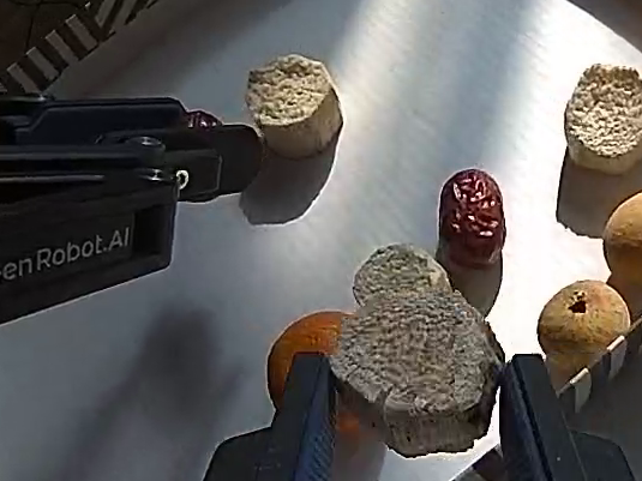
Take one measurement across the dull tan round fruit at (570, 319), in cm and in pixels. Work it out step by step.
True size ≈ 1.8 cm
Opposite edges: (551, 297), (599, 353)
Apparent size = √((599 - 551)² + (353 - 297)²) = 74 px
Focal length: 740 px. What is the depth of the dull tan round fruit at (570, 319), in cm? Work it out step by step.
Distance = focal length × true size / apparent size = 740 × 1.8 / 74 = 18.0 cm
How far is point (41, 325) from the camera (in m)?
0.241
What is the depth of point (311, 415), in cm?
10.3
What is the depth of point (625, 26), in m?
0.242
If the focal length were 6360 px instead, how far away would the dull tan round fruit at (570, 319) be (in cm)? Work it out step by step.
Distance = focal length × true size / apparent size = 6360 × 1.8 / 74 = 154.7 cm
